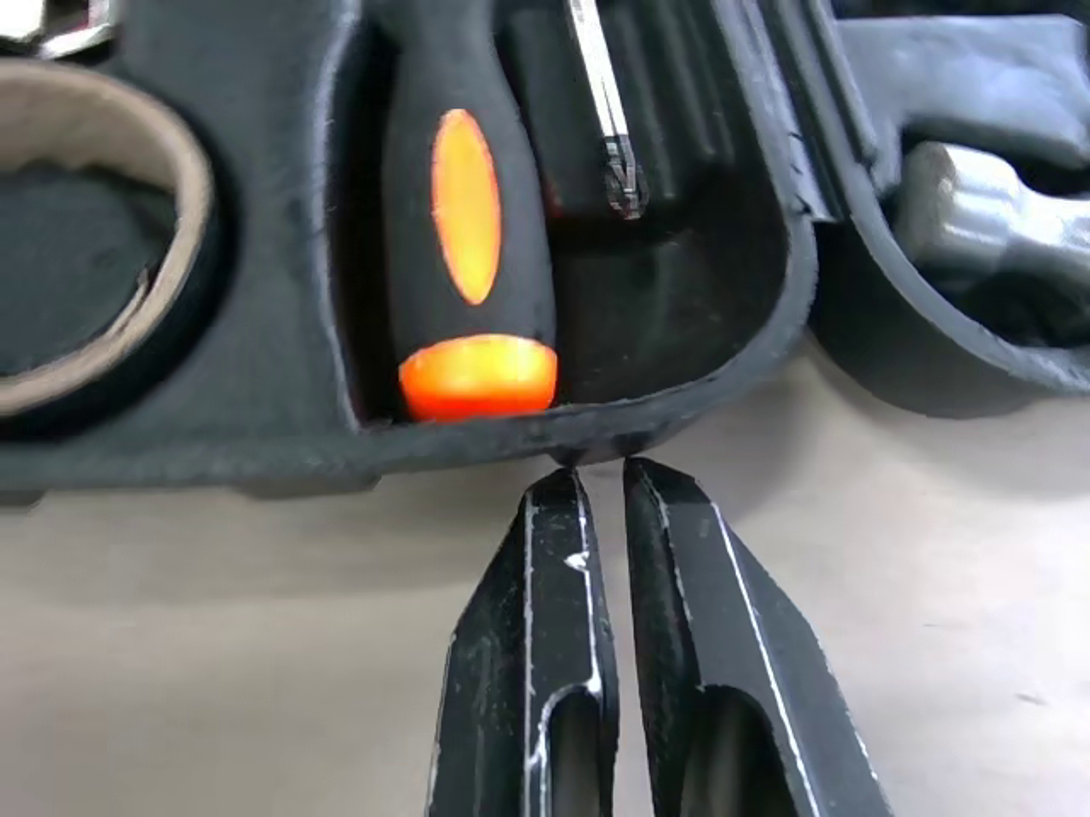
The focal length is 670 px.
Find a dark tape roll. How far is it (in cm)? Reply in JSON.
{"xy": [70, 118], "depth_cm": 9.7}
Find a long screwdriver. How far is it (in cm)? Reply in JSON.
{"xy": [467, 254], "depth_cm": 9.1}
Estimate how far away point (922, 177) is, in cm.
10.0
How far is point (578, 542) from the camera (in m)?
0.076
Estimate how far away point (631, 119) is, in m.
0.106
